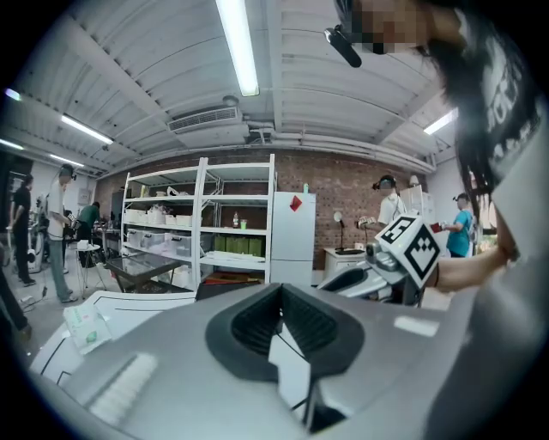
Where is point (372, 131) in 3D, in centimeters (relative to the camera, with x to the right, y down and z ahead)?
(189.3, -173.1, 190.6)

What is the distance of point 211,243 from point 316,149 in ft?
8.196

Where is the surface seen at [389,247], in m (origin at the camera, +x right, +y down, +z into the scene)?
(0.151, 0.037, 0.139)

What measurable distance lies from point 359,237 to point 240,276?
222.7 cm

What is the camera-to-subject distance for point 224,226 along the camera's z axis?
7.290ft

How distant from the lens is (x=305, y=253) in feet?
5.199

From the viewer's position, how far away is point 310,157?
228.6 centimetres

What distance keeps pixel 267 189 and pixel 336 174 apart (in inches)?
53.28

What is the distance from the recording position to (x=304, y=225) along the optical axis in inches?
62.96

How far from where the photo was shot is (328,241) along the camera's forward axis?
2.208 metres

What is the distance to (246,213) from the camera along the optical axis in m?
2.229

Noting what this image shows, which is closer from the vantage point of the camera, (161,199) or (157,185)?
(161,199)

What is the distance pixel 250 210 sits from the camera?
2.229 m

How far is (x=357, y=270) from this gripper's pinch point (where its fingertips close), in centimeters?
15.4

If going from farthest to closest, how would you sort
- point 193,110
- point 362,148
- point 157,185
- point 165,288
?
point 157,185 > point 362,148 > point 193,110 > point 165,288

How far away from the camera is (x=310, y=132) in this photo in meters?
2.266

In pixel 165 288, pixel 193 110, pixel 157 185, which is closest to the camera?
pixel 165 288

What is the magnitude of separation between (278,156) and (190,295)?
243.5cm

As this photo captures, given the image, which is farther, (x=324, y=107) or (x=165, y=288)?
(x=324, y=107)

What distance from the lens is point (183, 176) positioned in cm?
195.6

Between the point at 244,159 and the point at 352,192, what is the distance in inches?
85.66

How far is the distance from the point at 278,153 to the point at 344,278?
2.523 meters

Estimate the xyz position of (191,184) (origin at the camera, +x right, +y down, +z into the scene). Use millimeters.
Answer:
(-1764, -737, 2361)

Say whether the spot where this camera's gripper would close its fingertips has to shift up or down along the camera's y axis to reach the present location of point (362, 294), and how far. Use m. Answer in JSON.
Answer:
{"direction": "down", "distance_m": 0.043}

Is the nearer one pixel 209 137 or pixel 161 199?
pixel 161 199

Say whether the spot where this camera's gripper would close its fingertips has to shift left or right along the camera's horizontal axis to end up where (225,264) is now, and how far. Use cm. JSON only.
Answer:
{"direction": "left", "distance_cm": 66.6}

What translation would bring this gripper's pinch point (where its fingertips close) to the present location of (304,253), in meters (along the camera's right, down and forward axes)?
(0.351, 0.380, 1.474)
